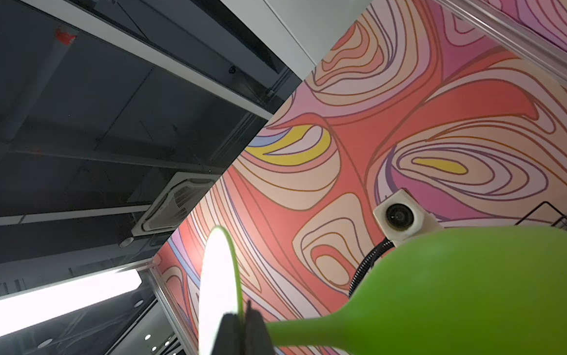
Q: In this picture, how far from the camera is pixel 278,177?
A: 33.9 inches
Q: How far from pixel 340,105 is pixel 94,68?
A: 92.2 inches
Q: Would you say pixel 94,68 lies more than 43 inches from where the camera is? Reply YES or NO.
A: YES
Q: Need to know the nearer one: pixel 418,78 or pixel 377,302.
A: pixel 377,302
